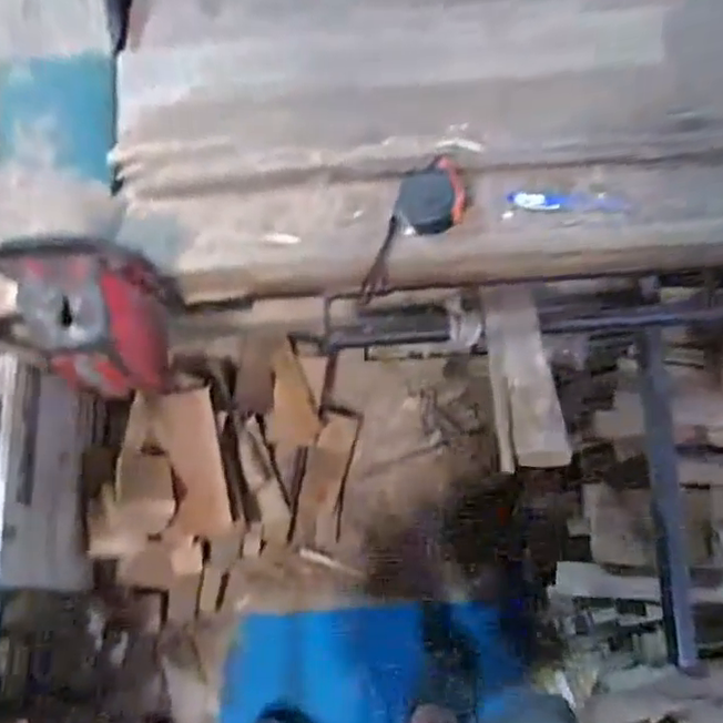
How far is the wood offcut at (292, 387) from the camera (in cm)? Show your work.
Edge pixels: (289, 342), (288, 448)
True span: about 21.4 cm
Span in pixels = sqrt((289 - 288)^2 + (448 - 342)^2) = 106 px
Focal length: about 680 px
Distance = focal length * true span / span in pixels = 680 * 21.4 / 106 = 137.3 cm
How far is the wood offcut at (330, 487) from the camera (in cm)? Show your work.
Edge pixels: (339, 414), (308, 546)
True span: about 27.8 cm
Span in pixels = sqrt((339 - 308)^2 + (546 - 414)^2) = 136 px
Distance = focal length * true span / span in pixels = 680 * 27.8 / 136 = 139.0 cm
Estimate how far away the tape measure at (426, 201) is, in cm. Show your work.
Edge pixels: (433, 160), (433, 235)
True span: about 7.9 cm
Span in pixels = 235 - 160 = 75 px
Distance = focal length * true span / span in pixels = 680 * 7.9 / 75 = 71.6 cm
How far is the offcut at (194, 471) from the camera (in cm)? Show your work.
Edge pixels: (180, 391), (209, 537)
True span: about 28.2 cm
Span in pixels = sqrt((209 - 180)^2 + (537 - 391)^2) = 149 px
Distance = focal length * true span / span in pixels = 680 * 28.2 / 149 = 128.7 cm
